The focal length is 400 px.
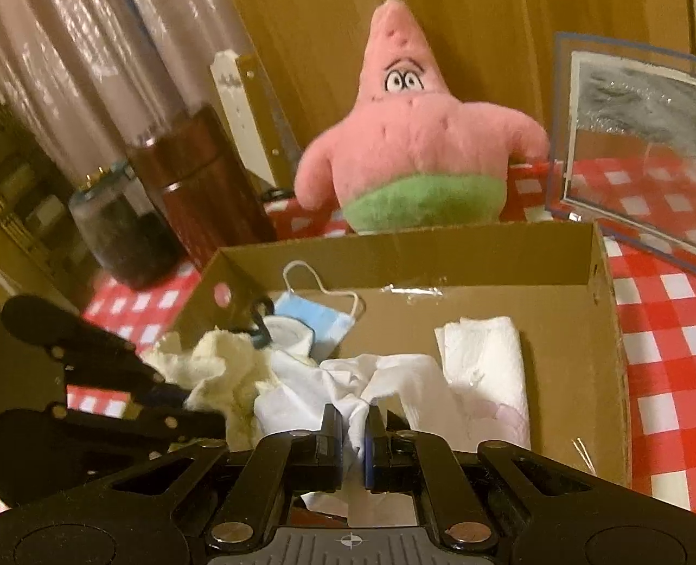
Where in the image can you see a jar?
(119,231)

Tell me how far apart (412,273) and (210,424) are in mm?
205

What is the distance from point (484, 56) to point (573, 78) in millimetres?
121

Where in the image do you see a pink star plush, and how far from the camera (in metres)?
(417,133), 0.307 metres

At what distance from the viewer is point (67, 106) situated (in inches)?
55.92

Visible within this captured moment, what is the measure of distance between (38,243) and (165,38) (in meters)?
1.247

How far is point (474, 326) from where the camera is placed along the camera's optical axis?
0.272m

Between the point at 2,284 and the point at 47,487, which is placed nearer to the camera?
the point at 47,487

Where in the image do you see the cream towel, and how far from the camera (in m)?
(222, 377), 0.222 m

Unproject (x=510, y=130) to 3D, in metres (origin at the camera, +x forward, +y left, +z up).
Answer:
(0.326, -0.144, 0.139)

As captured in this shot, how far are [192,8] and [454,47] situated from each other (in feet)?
3.998

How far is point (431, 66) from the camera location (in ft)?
1.140

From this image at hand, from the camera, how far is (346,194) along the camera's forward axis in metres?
0.362

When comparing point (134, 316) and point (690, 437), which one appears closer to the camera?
point (690, 437)

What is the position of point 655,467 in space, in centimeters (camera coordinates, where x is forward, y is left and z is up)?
(17.5, -18.8, -10.7)

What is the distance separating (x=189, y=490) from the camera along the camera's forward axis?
63mm

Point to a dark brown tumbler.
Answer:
(200,182)

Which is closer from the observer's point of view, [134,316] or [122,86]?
[134,316]

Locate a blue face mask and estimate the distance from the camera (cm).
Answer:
(308, 318), 36.4 cm

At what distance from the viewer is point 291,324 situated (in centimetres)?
33.0

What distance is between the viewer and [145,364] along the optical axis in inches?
8.36

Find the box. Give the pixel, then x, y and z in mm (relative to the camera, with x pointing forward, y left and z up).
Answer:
[406,258], at (329, -48, 20)

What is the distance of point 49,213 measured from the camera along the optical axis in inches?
69.41
